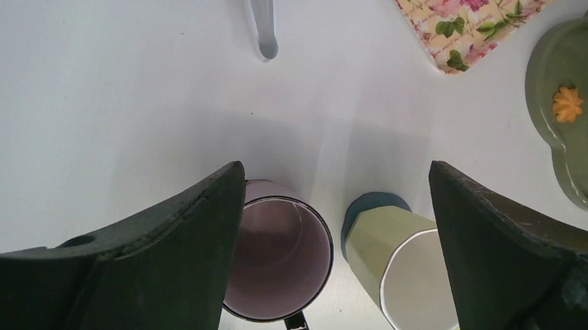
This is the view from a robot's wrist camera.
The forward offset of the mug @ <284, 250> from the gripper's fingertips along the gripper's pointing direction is 4.4 centimetres.
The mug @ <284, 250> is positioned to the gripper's left.
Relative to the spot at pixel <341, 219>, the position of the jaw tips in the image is higher.
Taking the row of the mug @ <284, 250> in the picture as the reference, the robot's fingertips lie above it.
